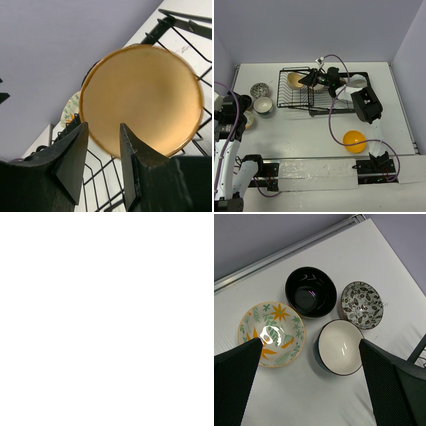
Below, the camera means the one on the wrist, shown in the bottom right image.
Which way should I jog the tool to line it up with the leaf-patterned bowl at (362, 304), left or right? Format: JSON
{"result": "right"}
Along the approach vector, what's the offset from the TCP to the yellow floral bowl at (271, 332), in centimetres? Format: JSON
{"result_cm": 12.8}
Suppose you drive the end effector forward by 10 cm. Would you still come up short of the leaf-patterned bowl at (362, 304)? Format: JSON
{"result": true}
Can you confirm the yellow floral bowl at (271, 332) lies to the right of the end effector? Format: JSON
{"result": false}
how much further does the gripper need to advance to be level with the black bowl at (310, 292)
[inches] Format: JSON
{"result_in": 8.9}
